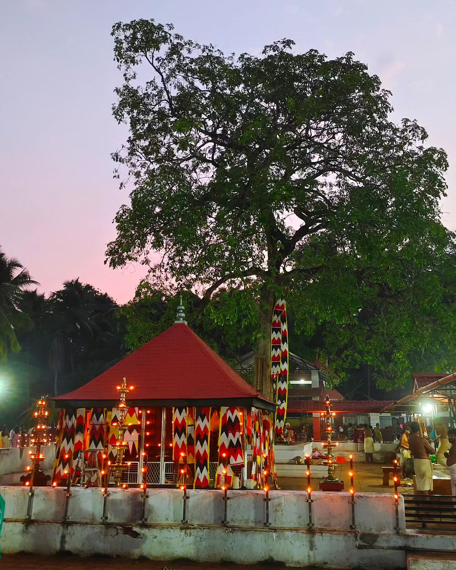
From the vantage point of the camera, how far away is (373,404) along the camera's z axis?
113 feet

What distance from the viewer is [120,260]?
19375 mm

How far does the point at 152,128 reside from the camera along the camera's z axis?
20000mm

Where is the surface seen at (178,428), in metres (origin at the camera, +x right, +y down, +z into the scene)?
(-1.15, 3.33, 12.17)

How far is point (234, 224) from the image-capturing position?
16891 mm

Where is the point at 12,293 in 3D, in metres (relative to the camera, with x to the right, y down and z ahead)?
(-14.18, 0.53, 34.59)

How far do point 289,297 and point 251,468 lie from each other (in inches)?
366

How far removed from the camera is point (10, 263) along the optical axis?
34938mm

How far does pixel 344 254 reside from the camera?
1752 centimetres

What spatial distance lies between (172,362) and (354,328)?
9539mm

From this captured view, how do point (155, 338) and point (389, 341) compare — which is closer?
point (155, 338)

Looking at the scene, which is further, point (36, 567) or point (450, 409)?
point (450, 409)

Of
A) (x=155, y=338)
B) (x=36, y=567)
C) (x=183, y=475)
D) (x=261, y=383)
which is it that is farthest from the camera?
(x=261, y=383)

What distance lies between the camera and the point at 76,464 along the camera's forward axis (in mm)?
13180

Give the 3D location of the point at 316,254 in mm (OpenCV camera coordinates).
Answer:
(3236, -1112, 19203)

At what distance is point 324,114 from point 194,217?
650 cm

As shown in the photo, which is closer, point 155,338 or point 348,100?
point 155,338

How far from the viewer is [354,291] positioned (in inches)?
678

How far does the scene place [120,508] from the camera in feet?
27.9

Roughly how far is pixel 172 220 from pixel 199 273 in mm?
2089

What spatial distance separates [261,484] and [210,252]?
703 cm

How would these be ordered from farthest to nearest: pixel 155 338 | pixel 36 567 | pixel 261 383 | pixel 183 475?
pixel 261 383
pixel 155 338
pixel 183 475
pixel 36 567

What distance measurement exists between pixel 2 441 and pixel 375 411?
72.9 feet
